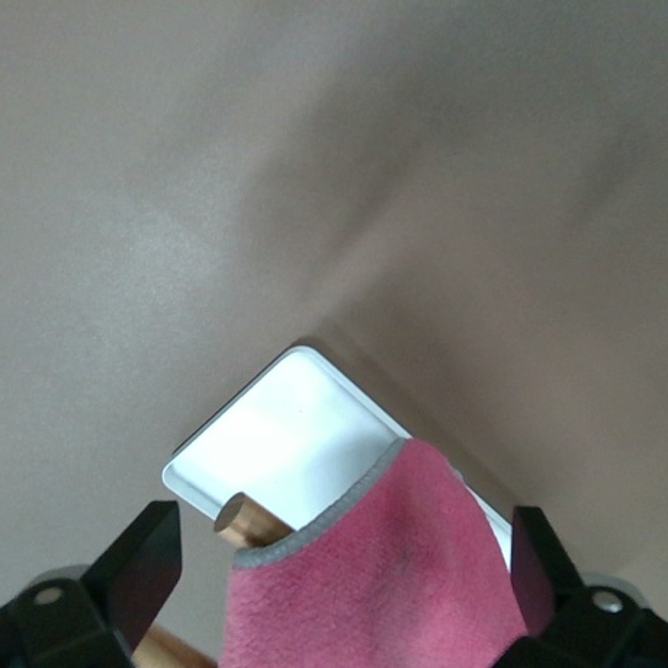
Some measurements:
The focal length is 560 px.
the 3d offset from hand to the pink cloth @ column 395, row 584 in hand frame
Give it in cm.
1.5 to the right; 2.1 down; 1.2 forward
